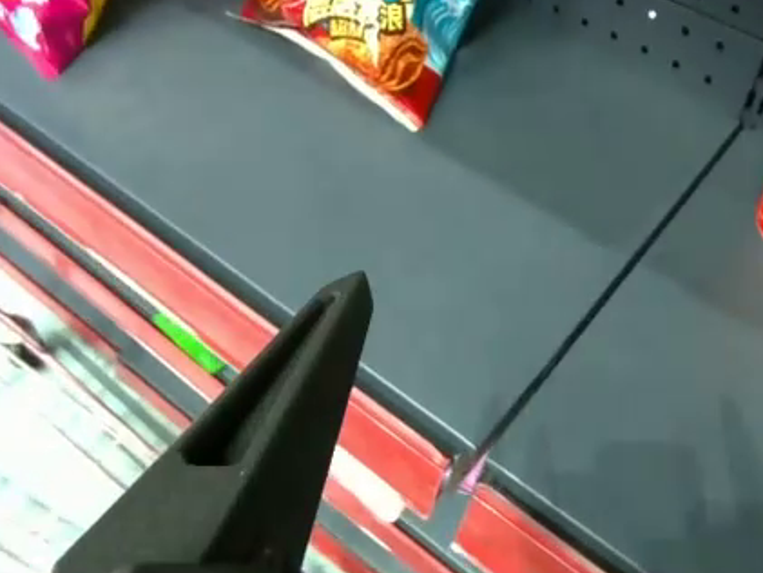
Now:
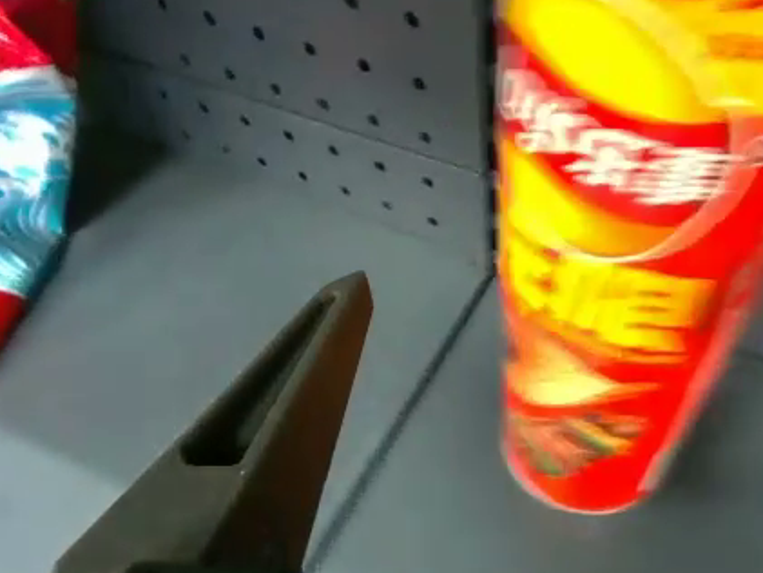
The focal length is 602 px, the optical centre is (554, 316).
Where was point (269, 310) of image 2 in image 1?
[593, 119]
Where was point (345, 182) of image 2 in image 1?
[648, 42]
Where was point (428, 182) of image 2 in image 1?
[720, 46]
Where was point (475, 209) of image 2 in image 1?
[749, 72]
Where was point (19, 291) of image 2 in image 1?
[440, 75]
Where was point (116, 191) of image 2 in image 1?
[481, 27]
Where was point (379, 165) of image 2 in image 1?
[684, 30]
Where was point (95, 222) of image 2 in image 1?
[470, 45]
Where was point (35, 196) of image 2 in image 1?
[459, 15]
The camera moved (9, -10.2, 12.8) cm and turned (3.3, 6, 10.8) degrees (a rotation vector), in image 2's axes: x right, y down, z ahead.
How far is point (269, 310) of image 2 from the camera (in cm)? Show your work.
Same point in image 1: (593, 119)
Lens distortion: small
With the camera's turn undone = (593, 119) rotated by (-3.3, -6, -10.8) degrees = (496, 158)
Disparity in x = 496 - 269 = 227 px
Pixels from centre = 496 - 554 = -58 px
Depth = (focal length * move right - pixels from centre * move ahead) / disparity = (602 * 9 - (-58) * 12.8) / 227 = (5418 - (-742.4)) / 227 = 6160.4 / 227 = 27.1 cm
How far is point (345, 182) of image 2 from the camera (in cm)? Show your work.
Same point in image 1: (648, 42)
Lens distortion: small
With the camera's turn undone = (648, 42) rotated by (-3.3, -6, -10.8) degrees = (535, 78)
Disparity in x = 535 - 345 = 190 px
Pixels from centre = 535 - 554 = -19 px
Depth = (focal length * move right - pixels from centre * move ahead) / disparity = (602 * 9 - (-19) * 12.8) / 190 = (5418 - (-243.2)) / 190 = 5661.2 / 190 = 29.8 cm
